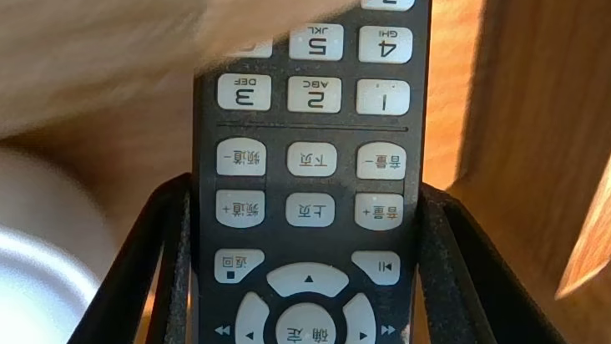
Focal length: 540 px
Operator: How much deeper does the surface at (38,171) sit in the image than the surface at (200,265)? I need it in cm. Digits only.
Robot: 5.2
Operator: Where in the image do you see the black remote control, and how far from the camera (in cm)? (Use "missing" if it's out of view.)
Robot: (306,257), 10.5 cm
